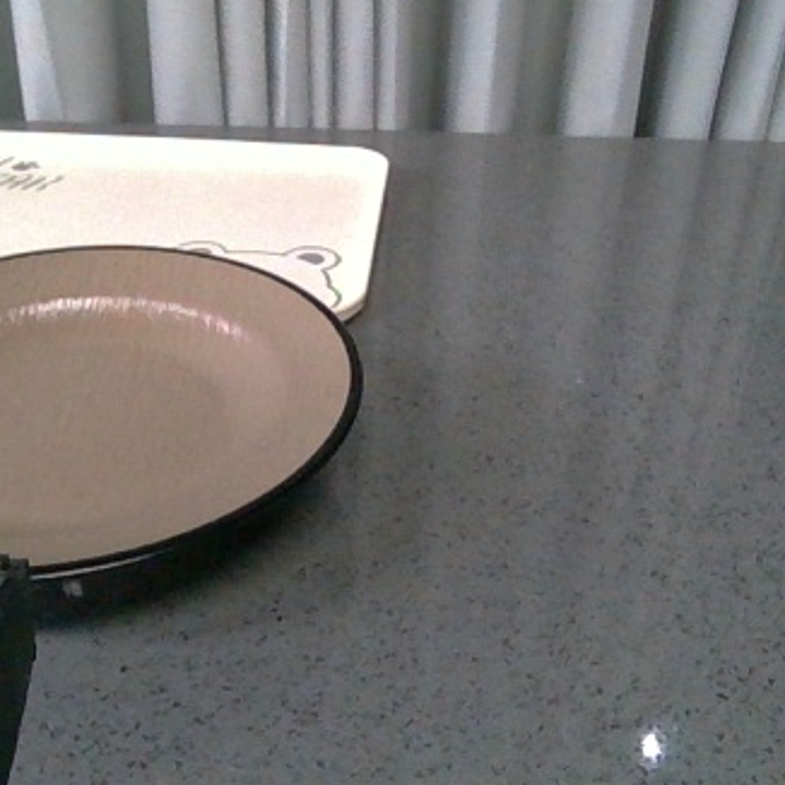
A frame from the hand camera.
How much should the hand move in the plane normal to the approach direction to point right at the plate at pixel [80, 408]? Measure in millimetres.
110 to the left; 143 down
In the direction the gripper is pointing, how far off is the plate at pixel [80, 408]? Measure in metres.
0.260
